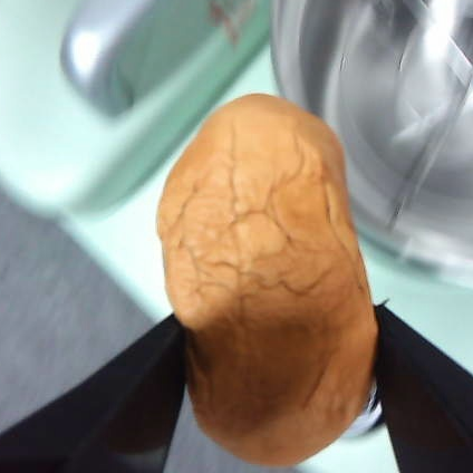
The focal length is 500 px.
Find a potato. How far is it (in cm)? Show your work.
Pixel: (267, 286)
Endpoints: (170, 299), (361, 261)
Size in pixels = √((361 - 170)² + (299 - 261)²) = 195 px
Real size ≈ 4.4 cm
Distance from the camera = focal length × real size / size in pixels = 500 × 4.4 / 195 = 11.3 cm
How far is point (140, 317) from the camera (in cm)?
29.5
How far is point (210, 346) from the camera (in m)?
0.107
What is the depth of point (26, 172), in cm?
22.3
